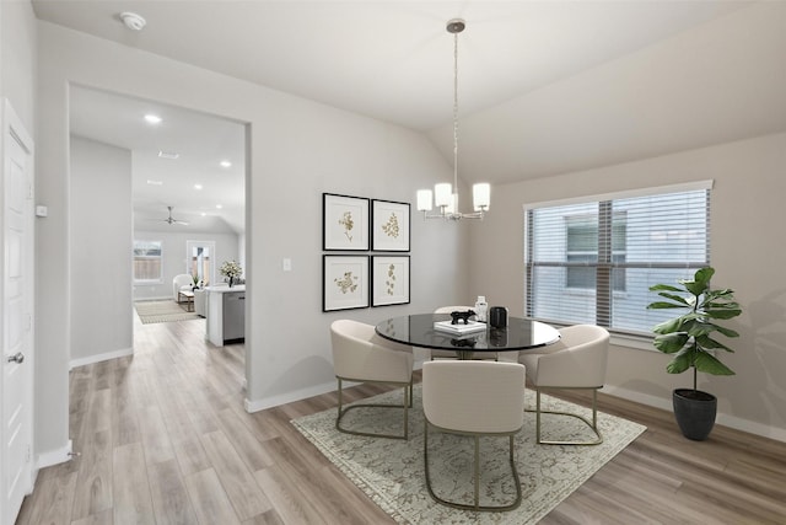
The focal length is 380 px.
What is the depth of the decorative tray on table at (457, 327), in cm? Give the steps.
Edges: (433, 328), (486, 328)
Actual span ≈ 39.3 cm
Span in the image = 486 − 433 = 53 px
Distance = focal length × actual span ÷ span in the image = 380 × 39.3 ÷ 53 = 281.8 cm
